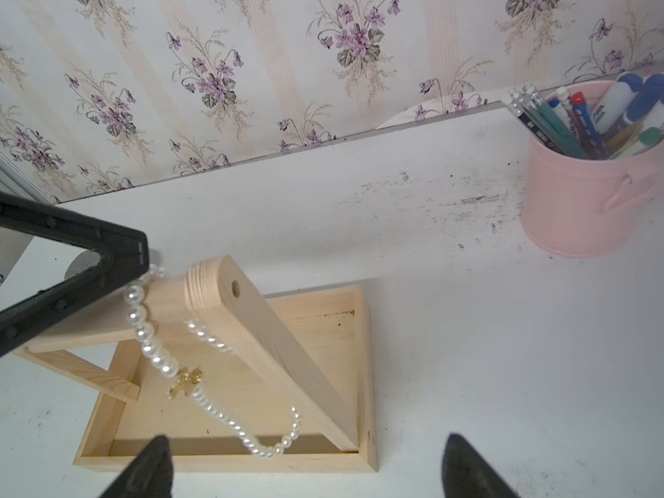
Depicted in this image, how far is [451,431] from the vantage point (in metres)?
0.324

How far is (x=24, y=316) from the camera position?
0.113 meters

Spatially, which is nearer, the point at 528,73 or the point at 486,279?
the point at 486,279

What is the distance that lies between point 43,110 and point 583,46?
86.5cm

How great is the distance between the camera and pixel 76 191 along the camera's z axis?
2.575ft

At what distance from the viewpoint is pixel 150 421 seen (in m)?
0.404

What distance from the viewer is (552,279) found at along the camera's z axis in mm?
374

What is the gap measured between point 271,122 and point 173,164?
0.227 metres

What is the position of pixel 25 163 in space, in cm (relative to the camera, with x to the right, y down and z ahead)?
(-65.2, -16.9, 73.7)

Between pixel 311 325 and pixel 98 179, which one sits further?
pixel 98 179

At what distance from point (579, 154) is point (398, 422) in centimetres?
26.0

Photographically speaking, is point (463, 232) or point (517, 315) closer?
point (517, 315)

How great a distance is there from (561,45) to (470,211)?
0.860 feet

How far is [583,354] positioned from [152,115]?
0.674 metres

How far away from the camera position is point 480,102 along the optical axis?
575mm

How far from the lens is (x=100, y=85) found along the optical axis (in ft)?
1.956

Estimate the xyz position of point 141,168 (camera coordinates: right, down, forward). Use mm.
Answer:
(-386, -152, 723)

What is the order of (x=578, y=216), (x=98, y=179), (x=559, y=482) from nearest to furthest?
1. (x=559, y=482)
2. (x=578, y=216)
3. (x=98, y=179)

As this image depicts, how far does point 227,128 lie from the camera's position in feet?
2.101

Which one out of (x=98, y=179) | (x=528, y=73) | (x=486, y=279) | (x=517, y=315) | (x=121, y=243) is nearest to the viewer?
(x=121, y=243)

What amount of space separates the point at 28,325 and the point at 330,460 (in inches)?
9.86

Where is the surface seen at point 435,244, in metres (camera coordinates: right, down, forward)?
(0.114, -0.005, 0.434)

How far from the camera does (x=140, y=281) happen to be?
15.8 cm
